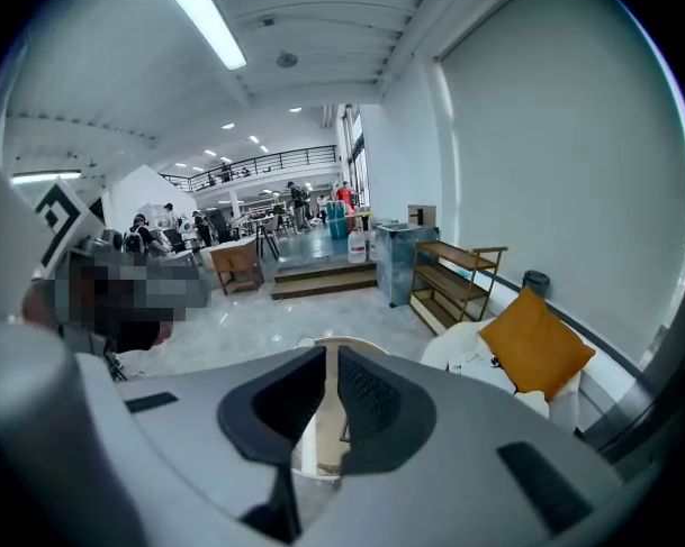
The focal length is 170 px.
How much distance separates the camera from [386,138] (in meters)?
2.087

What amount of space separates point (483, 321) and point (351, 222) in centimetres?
342.2

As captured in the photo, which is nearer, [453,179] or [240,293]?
[453,179]

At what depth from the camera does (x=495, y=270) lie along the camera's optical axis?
90.5cm

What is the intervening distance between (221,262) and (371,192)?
3050 mm

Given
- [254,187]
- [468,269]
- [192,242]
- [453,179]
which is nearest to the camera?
[468,269]

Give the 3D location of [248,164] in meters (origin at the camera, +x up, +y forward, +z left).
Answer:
(3.539, 4.480, 3.065)

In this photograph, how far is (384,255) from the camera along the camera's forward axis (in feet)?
5.672

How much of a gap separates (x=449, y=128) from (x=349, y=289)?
2068 mm

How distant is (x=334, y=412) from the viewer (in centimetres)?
70.2

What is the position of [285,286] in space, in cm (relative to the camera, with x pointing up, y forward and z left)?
(-18.6, 222.5, 77.5)

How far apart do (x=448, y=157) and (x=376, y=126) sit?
1.756 meters

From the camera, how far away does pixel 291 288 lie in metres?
2.174

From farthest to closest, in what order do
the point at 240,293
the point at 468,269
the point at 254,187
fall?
the point at 254,187
the point at 240,293
the point at 468,269

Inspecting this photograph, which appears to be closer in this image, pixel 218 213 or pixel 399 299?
pixel 399 299

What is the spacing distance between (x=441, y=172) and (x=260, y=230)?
281.8 cm

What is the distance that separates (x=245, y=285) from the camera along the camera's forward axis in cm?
237.9

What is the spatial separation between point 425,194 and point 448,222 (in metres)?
0.396

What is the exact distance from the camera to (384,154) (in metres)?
2.301

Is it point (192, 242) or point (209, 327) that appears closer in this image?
point (209, 327)

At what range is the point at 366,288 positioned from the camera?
215.9 cm

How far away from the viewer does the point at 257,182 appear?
15.257ft

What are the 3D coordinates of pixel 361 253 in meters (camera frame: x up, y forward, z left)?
(0.292, 2.429, -0.277)
